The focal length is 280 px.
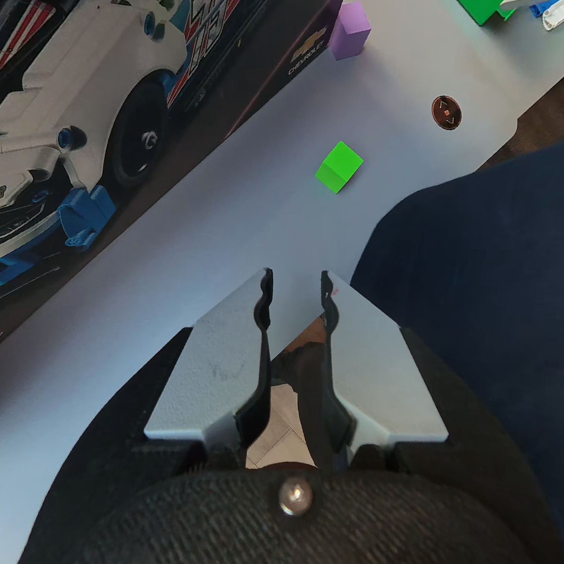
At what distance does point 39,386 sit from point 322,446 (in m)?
0.321

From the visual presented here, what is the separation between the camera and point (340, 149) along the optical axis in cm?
23.3

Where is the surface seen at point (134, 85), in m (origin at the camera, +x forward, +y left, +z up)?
(0.142, 0.067, 0.091)

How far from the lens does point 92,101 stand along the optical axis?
0.431ft

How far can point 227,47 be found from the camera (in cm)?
17.2

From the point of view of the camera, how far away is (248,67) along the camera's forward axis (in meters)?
0.201

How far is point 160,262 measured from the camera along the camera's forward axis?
22.5 centimetres

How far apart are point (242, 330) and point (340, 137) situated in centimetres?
23.4

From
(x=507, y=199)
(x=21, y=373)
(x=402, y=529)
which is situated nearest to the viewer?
(x=402, y=529)

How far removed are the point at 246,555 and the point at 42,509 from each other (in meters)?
0.040

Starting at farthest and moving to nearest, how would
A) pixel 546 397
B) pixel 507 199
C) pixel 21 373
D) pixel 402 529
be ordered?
1. pixel 21 373
2. pixel 507 199
3. pixel 546 397
4. pixel 402 529

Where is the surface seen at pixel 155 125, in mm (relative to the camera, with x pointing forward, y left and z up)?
(171, 70, 88)

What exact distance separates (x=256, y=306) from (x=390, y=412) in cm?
5.7

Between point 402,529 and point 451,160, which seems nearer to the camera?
point 402,529

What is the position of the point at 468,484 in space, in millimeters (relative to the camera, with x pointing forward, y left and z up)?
(50, -37, -40)

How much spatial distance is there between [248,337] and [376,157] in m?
0.243

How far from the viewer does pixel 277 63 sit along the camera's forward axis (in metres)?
0.225

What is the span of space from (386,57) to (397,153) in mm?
94

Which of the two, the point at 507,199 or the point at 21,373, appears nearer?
the point at 507,199

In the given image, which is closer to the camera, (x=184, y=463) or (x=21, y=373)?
(x=184, y=463)

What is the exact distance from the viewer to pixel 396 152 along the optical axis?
0.889 feet

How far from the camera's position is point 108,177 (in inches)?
6.71

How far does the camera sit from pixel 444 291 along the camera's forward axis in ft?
0.566
